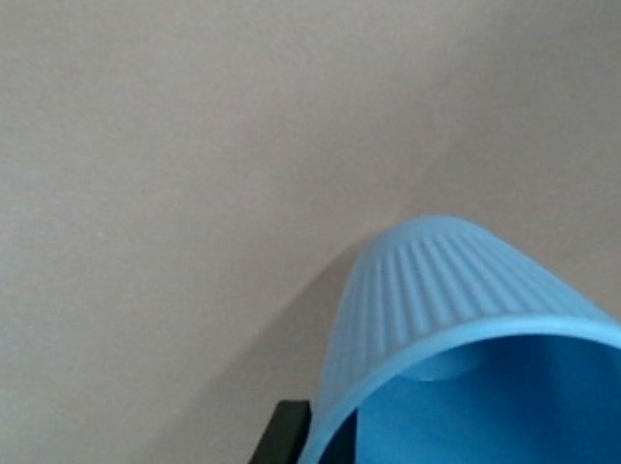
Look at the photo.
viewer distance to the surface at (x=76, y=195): 24.8cm
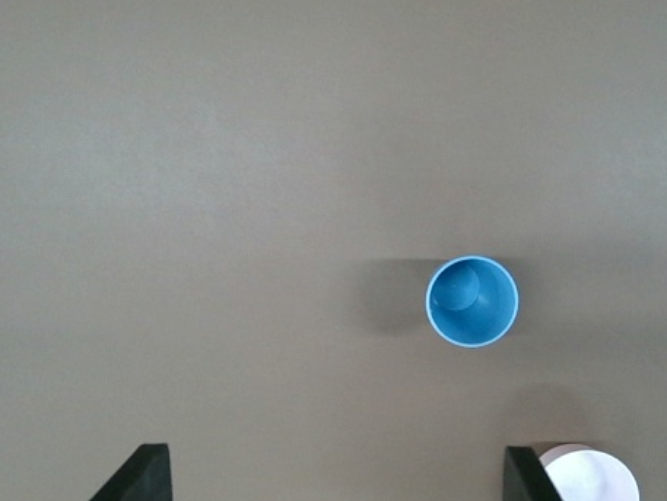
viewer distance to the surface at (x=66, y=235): 62.9cm
